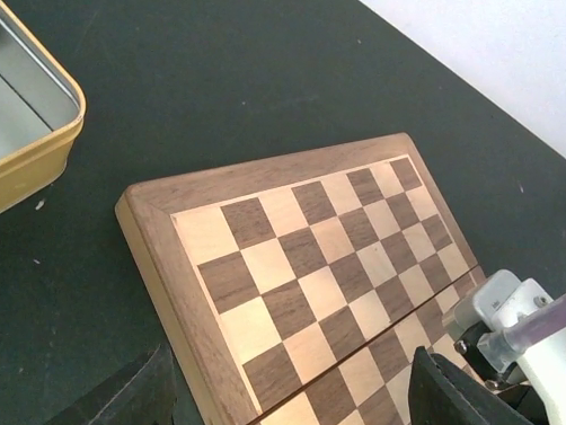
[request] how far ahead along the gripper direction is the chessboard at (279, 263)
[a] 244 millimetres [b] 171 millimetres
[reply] [b]
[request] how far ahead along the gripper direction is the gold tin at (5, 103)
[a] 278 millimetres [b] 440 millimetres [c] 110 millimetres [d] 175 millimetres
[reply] [d]
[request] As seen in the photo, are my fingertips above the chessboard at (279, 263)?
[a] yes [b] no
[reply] [b]
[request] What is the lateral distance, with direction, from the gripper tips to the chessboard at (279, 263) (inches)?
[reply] Left 0.4 inches
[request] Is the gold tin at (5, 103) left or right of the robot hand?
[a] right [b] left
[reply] [b]
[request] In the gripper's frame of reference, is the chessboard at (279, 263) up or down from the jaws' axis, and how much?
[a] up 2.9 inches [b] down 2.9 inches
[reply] [b]
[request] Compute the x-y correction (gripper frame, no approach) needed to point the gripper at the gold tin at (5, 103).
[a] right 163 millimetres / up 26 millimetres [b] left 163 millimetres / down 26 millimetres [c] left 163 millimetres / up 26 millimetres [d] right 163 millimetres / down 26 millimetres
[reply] [c]
